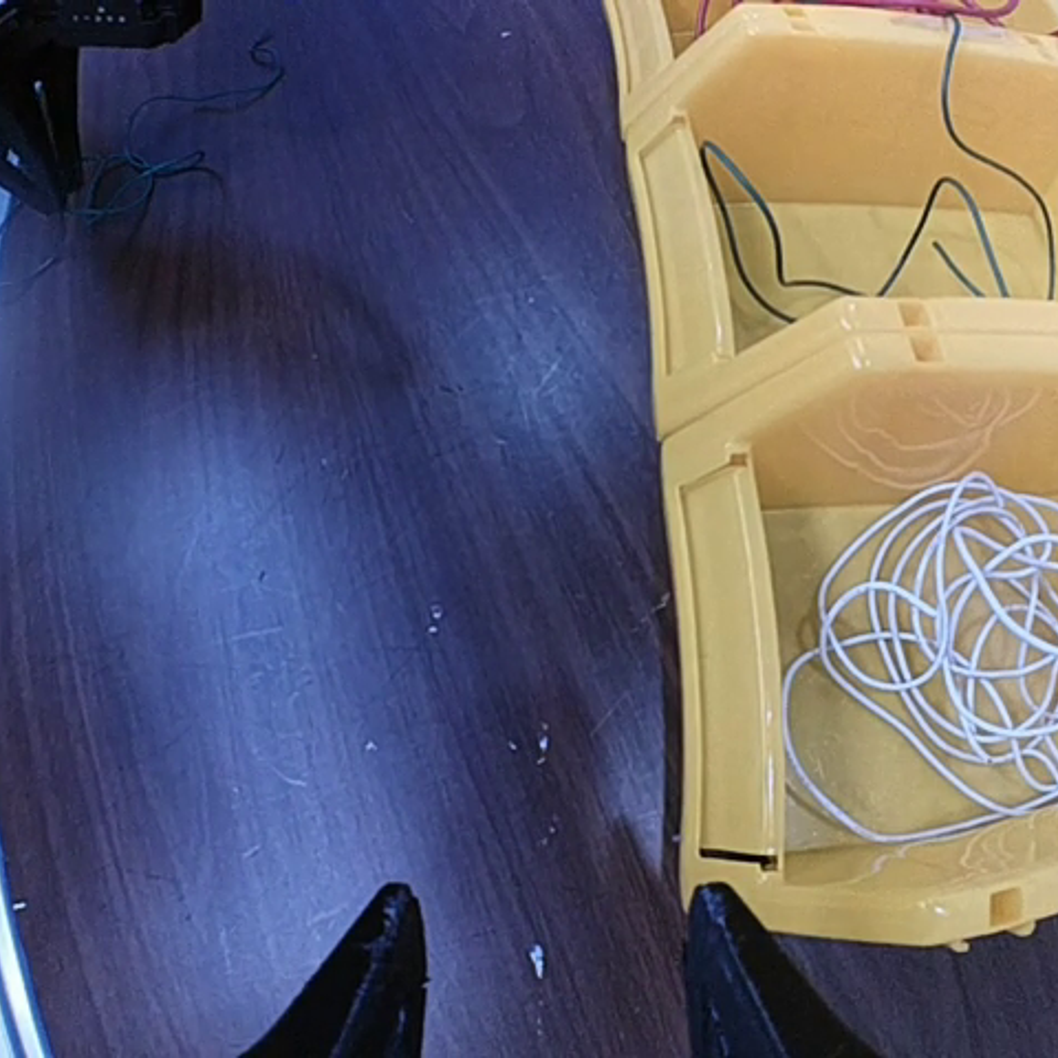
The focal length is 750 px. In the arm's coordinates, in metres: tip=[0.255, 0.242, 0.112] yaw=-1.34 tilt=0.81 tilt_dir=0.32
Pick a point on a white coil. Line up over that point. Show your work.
White coil: at (1003, 627)
Spot straight below the gripper: (588, 871)
Error right in the image: about 0.122 m
Error up in the image: about 0.058 m
Image right, in the arm's axes = (cos(yaw), sin(yaw)) = (cos(-1.34), sin(-1.34)) = (0.229, -0.973)
Image up, in the arm's axes = (-sin(yaw), cos(yaw)) = (0.973, 0.229)
Move = error right * image right + error up * image up = 0.122 * (0.229, -0.973) + 0.058 * (0.973, 0.229) = (0.084, -0.105) m
New position = tip + move = (0.255, 0.242) + (0.084, -0.105) = (0.339, 0.137) m
Distance to move = sqrt(0.084^2 + (-0.105)^2) = 0.134 m
Lined up to begin with (within 0.02 m)? 0.134 >= 0.02, so no
